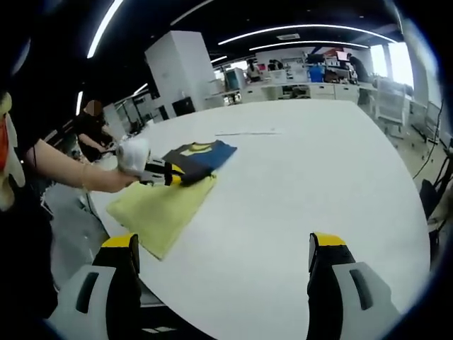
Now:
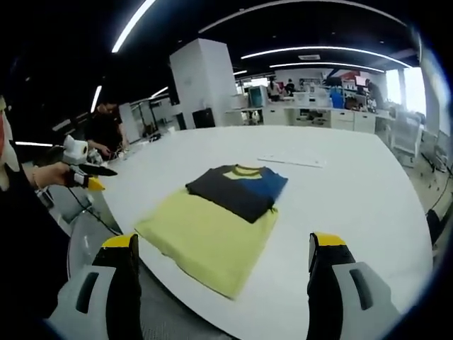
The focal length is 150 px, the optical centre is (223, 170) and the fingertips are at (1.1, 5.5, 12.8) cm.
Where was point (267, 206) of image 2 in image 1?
[207, 173]
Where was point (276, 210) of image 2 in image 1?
[215, 176]
